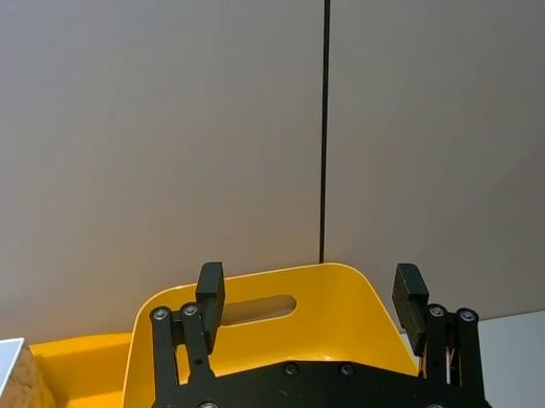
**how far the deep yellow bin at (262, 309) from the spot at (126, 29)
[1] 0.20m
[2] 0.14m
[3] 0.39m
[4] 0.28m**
[4]

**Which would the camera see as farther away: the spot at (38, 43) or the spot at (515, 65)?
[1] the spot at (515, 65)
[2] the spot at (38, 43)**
[1]

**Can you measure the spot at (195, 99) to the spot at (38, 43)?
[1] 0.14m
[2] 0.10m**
[2]

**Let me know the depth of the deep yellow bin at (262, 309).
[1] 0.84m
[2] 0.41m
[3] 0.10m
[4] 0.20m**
[2]

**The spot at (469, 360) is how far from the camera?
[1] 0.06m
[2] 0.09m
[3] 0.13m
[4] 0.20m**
[3]

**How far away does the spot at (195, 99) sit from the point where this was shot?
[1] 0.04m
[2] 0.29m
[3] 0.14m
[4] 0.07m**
[2]

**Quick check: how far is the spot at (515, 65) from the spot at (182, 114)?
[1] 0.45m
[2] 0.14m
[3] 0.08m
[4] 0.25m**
[4]

